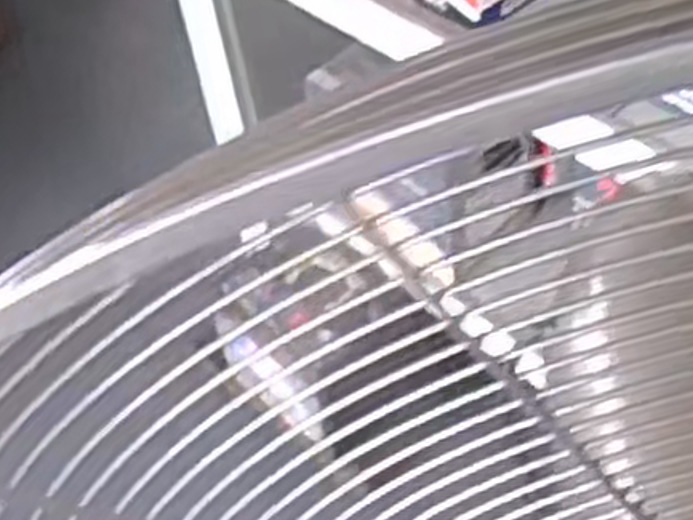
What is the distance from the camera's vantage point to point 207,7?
5.285ft

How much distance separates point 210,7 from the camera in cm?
160.8

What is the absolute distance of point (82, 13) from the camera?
2787mm

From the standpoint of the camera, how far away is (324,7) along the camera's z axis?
1518mm

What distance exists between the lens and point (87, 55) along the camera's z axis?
9.278 feet

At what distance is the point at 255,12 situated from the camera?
1.59m

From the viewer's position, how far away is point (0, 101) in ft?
8.65
